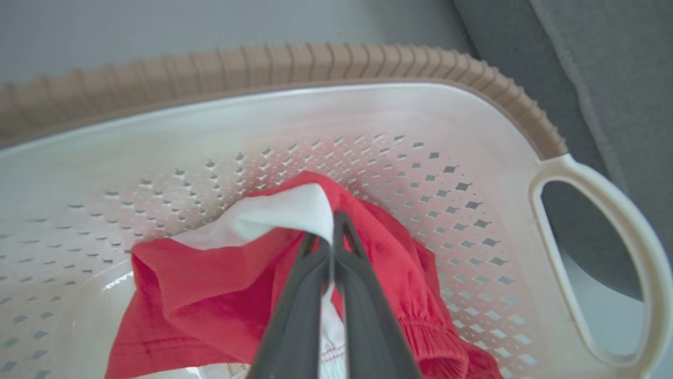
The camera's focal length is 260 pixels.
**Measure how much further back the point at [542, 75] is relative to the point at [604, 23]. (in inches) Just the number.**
1.8

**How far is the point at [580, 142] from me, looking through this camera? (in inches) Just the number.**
8.6

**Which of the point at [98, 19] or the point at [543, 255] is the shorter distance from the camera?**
point at [543, 255]

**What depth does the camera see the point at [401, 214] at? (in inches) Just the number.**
7.8

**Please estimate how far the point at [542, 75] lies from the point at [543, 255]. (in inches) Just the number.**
7.6

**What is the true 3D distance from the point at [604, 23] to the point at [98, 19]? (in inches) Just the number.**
17.5

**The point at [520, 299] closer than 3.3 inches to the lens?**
nope

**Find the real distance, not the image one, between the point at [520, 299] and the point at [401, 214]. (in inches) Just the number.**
3.6

